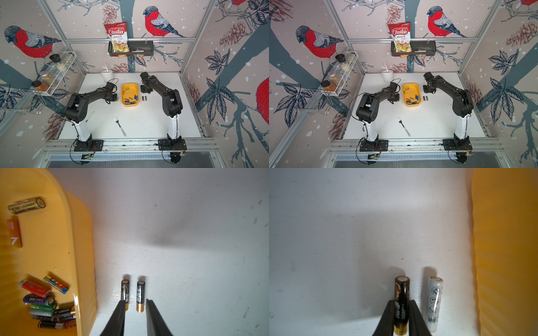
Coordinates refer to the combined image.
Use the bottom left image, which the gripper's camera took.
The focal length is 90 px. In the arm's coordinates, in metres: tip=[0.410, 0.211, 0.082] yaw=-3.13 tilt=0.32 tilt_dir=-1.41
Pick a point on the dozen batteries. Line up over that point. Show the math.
Dozen batteries: pixel (48, 306)
Going straight down, the gripper lands at: (136, 277)
Error right in the image ~ -0.158 m
Error up in the image ~ -0.052 m
Image right, in the arm's axes = (cos(yaw), sin(yaw)) = (cos(-3.13), sin(-3.13)) = (-1.000, -0.012)
Image up, in the arm's axes = (-sin(yaw), cos(yaw)) = (0.012, -1.000)
Move = error right * image right + error up * image up = -0.158 * (-1.000, -0.012) + (-0.052) * (0.012, -1.000) = (0.157, 0.054) m
Goal = tip + move = (0.410, 0.211) + (0.157, 0.054) = (0.567, 0.265) m
Length of the move = sqrt(0.157**2 + 0.054**2) = 0.166 m
Already lined up (within 0.02 m)? 0.166 >= 0.02, so no
